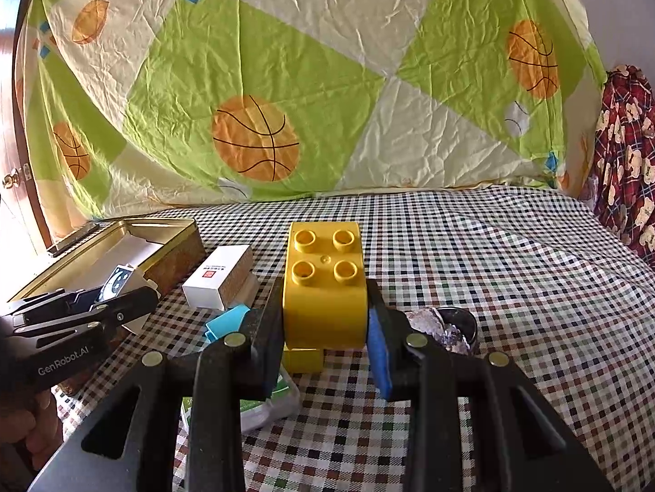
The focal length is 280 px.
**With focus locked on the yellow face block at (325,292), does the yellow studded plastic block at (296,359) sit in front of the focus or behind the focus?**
Behind the focus.

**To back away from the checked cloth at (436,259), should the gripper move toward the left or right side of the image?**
Left.

